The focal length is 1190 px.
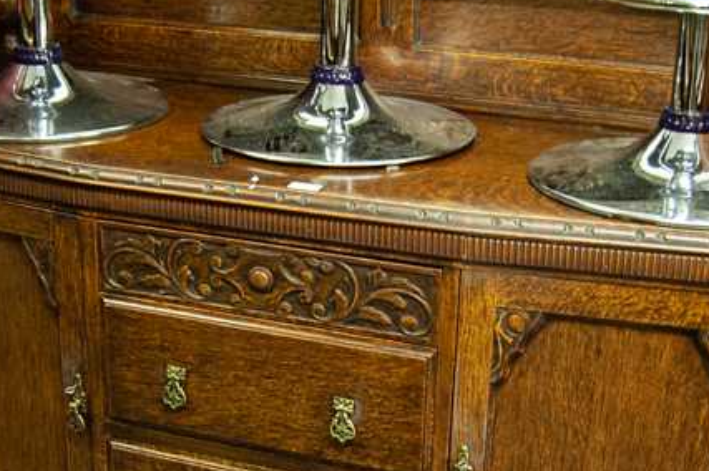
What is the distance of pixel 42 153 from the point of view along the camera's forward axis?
1.44m

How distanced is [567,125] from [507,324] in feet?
1.42

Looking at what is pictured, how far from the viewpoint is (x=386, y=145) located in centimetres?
143

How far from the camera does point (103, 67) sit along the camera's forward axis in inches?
73.0

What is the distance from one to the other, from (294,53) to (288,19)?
0.17 feet

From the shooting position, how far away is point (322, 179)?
4.46 feet

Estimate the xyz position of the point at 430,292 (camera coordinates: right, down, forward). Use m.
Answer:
(0.08, 0.06, 1.30)

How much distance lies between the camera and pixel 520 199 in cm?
130

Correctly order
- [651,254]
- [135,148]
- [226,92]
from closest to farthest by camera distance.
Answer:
[651,254] → [135,148] → [226,92]

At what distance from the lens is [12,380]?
1575 mm

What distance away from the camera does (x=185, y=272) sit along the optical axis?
4.61 feet

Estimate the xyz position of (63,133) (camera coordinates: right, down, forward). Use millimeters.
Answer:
(-366, -128, 1498)

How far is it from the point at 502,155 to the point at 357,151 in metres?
0.19

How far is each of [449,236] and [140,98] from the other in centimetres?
58

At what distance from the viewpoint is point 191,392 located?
1.45 m

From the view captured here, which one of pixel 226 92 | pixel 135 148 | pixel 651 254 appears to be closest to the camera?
pixel 651 254

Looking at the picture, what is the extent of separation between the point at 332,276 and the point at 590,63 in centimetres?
51

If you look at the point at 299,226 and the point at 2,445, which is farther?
the point at 2,445

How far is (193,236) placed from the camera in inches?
54.4

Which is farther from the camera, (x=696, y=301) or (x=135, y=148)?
(x=135, y=148)

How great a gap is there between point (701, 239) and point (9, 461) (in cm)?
98

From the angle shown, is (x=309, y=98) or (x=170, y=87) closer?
(x=309, y=98)

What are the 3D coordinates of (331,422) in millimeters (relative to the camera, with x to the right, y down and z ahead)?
(-27, 220, 1386)
